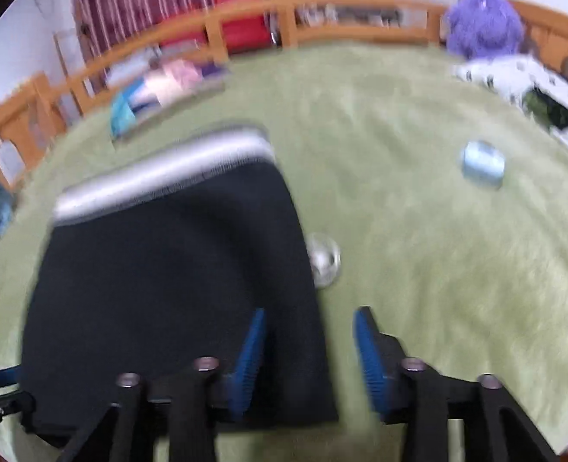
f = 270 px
1. Do you think pixel (396, 307) or pixel (430, 144) is closer to the camera?
pixel (396, 307)
2. Depth to pixel (375, 68), please. Round it.
0.64 m
3. Does pixel (282, 168) lie farther from the camera than pixel (170, 358)? Write 1 for yes and 0 for no.
1
4. What's the distance to pixel (471, 259) from the camera position? Round it.
0.20 m
5. Pixel (136, 117): less than 0.9 m from camera? Write 1 for yes and 0 for no.
1
